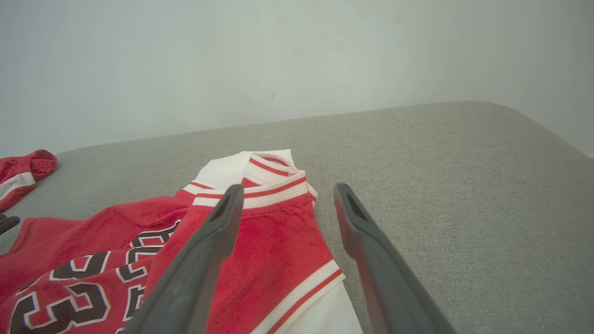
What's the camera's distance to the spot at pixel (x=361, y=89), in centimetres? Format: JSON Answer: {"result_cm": 52.3}
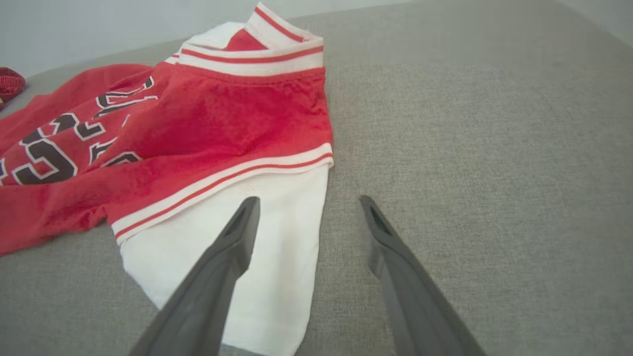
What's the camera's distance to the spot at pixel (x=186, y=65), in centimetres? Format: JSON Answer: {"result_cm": 16.5}
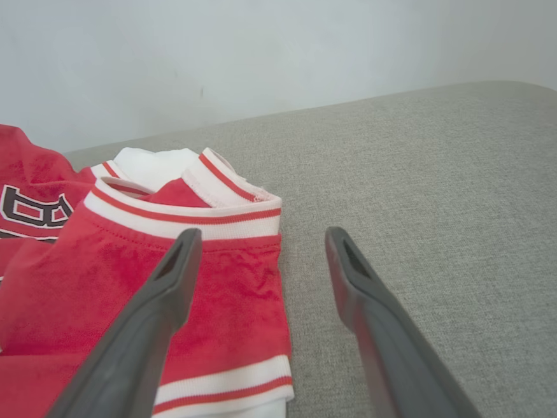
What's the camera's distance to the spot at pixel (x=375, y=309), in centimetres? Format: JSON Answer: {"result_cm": 7.6}
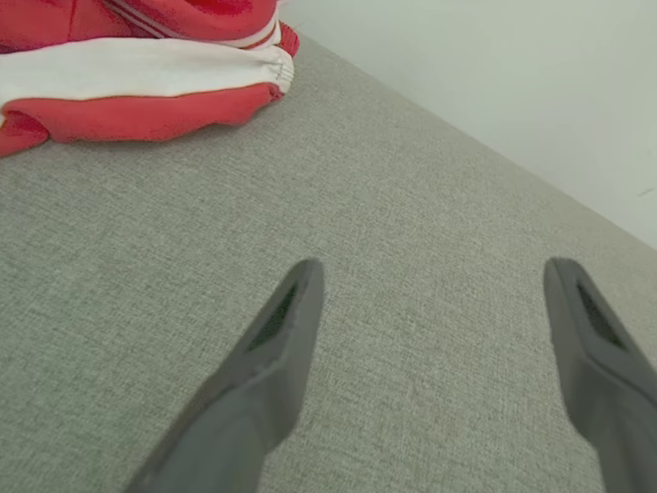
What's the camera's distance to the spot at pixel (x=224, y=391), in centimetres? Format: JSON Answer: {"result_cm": 8.2}
